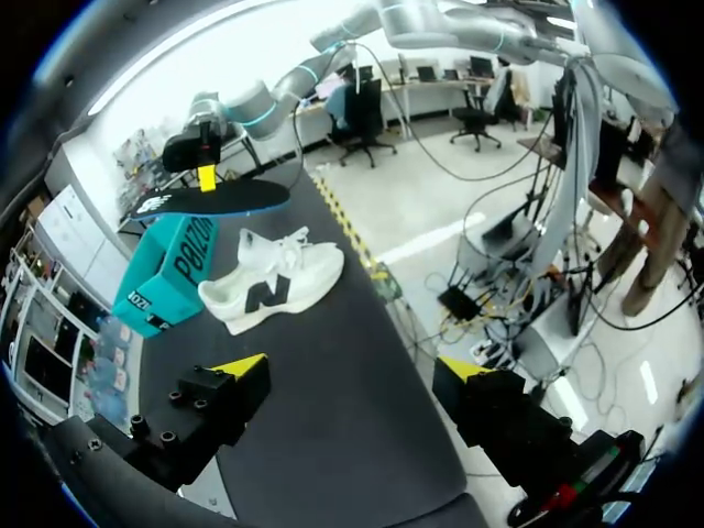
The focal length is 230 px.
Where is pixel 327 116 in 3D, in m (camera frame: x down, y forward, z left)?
(-2.199, 2.784, 0.363)

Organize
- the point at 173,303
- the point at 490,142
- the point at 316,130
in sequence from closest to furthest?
1. the point at 173,303
2. the point at 490,142
3. the point at 316,130

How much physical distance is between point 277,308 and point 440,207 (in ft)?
5.364

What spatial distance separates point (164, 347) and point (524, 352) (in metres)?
1.273

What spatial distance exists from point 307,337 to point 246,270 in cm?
16.0

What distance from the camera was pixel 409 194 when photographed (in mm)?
1888

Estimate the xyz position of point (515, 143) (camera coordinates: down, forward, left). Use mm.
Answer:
(-1754, 2276, -2255)

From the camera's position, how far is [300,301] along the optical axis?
42.4cm

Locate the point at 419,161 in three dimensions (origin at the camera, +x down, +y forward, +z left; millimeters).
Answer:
(-1181, 2254, -726)

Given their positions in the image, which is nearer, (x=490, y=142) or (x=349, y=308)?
(x=349, y=308)

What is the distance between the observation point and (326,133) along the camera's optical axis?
2981 millimetres

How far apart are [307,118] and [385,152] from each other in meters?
1.269

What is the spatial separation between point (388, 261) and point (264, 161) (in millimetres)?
2564

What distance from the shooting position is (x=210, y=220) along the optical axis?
0.695 metres

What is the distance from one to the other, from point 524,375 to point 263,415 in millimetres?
989

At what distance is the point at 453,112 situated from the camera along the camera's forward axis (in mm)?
2093

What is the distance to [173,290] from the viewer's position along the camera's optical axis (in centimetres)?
41.6

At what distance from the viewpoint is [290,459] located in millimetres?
259

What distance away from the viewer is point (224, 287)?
0.413m

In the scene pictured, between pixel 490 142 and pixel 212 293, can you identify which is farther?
pixel 490 142

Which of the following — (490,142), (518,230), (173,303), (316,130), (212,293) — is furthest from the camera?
(316,130)

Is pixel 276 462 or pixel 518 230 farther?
pixel 518 230

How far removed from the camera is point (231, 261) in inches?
23.19
